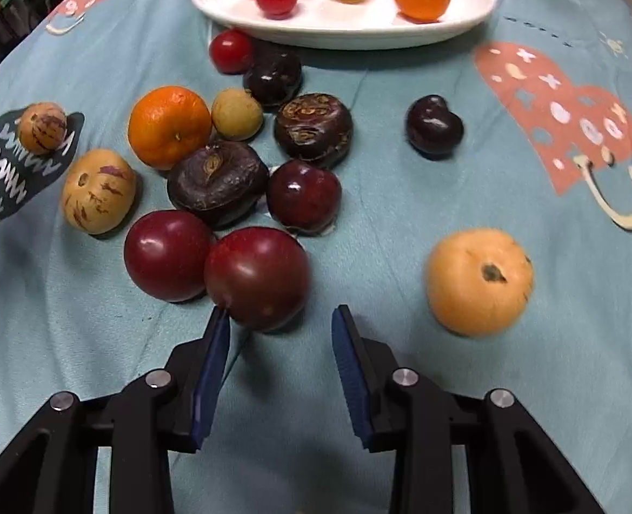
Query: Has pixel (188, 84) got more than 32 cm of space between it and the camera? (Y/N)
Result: N
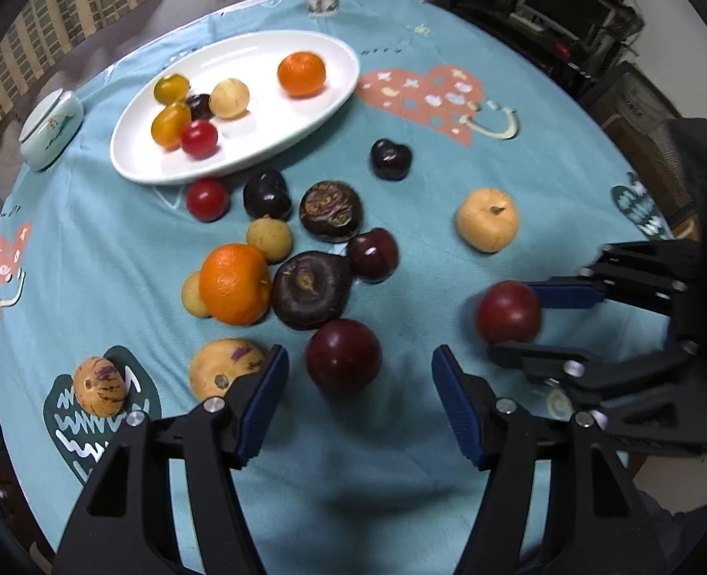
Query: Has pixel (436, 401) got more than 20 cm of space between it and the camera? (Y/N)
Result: N
